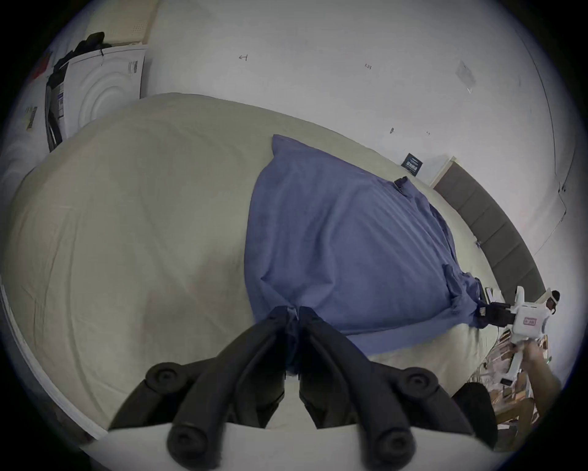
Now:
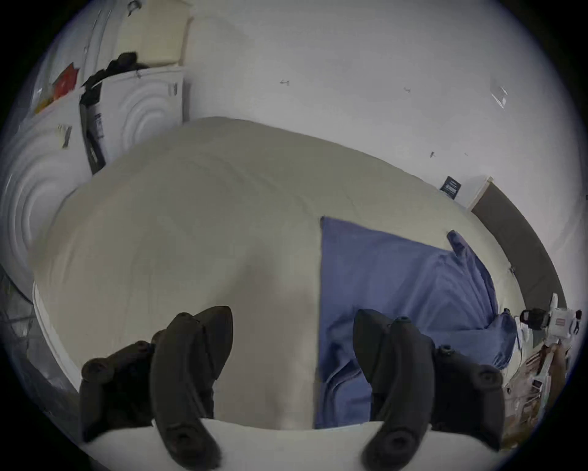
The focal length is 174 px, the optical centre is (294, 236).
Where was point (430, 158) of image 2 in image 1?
[390, 134]
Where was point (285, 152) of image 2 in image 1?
[233, 117]
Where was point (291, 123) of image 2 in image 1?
[246, 97]
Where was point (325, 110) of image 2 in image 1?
[282, 83]
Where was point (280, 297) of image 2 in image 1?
[192, 230]
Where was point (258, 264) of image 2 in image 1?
[175, 199]
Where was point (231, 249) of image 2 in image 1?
[152, 188]
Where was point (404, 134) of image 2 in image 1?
[362, 109]
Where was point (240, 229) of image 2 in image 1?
[166, 172]
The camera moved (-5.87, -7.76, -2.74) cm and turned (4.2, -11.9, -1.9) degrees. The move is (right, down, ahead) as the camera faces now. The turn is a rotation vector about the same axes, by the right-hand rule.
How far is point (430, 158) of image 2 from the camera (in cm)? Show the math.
Match in image 1: (390, 134)
Lens distortion: too large to triangulate
Depth by eye: about 83.1 cm
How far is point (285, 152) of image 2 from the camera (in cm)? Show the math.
Match in image 1: (233, 117)
Lens distortion: too large to triangulate
Depth by eye: about 56.7 cm
